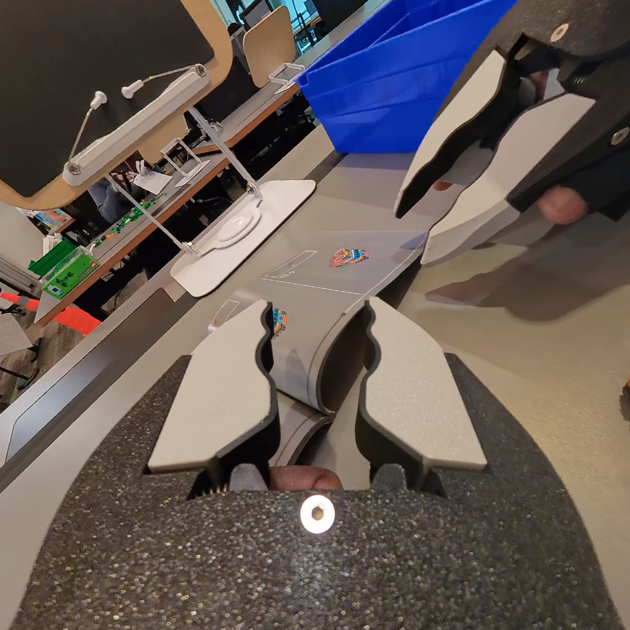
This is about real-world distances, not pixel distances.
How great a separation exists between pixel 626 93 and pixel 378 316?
0.12m

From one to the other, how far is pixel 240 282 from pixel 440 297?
0.22 metres

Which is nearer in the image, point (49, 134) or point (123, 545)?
point (123, 545)

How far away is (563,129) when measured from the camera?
11.3 centimetres

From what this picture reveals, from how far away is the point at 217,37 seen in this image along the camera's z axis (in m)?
0.37

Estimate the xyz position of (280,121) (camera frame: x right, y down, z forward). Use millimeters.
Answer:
(-216, -1260, 1876)

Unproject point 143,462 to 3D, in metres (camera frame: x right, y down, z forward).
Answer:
(-0.038, 0.033, 0.062)

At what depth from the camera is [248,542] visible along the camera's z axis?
46 mm

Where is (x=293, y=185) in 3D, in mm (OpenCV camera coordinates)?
(-30, -191, 422)

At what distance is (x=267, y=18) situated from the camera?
1465mm

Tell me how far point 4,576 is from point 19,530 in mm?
33

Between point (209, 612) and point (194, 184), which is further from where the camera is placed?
point (194, 184)

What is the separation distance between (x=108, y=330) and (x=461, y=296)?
477 mm

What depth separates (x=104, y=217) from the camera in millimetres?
1851

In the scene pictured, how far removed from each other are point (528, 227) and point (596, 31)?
2.98 inches

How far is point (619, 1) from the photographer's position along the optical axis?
0.331 ft

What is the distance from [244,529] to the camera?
47mm

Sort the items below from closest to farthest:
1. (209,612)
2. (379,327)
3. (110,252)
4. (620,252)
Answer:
(209,612), (379,327), (620,252), (110,252)

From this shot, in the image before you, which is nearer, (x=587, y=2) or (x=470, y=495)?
(x=470, y=495)

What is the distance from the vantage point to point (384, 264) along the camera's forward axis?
0.686ft

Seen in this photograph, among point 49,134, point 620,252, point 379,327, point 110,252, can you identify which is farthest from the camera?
point 110,252

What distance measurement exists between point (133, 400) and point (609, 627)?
33.3cm

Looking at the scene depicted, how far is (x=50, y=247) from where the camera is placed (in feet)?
5.09
